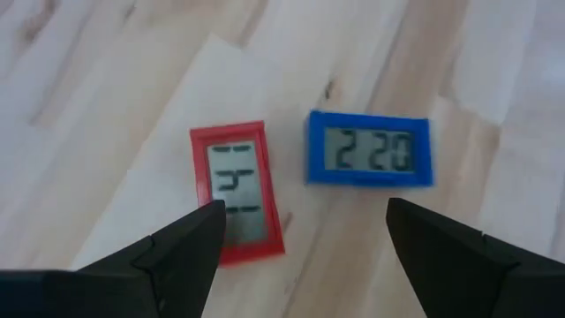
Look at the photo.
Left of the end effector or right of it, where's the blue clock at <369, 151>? To line up with the blue clock at <369, 151>, the gripper must shift right.
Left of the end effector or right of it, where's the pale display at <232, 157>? To line up with the pale display at <232, 157>, the gripper must shift left.
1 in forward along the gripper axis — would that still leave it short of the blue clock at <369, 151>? yes
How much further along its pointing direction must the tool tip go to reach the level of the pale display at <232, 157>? Moving straight along its axis, the tool tip reaches the level of the pale display at <232, 157> after 3.3 cm.
